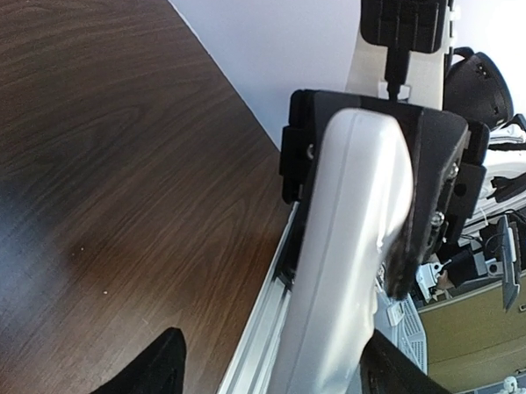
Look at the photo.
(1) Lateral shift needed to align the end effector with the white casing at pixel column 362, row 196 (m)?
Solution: Looks like 0.017 metres to the right.
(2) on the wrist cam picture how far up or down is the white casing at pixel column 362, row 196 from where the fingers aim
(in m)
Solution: A correction of 0.063 metres up.
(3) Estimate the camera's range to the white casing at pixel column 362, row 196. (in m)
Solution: The white casing at pixel column 362, row 196 sits about 0.055 metres away.
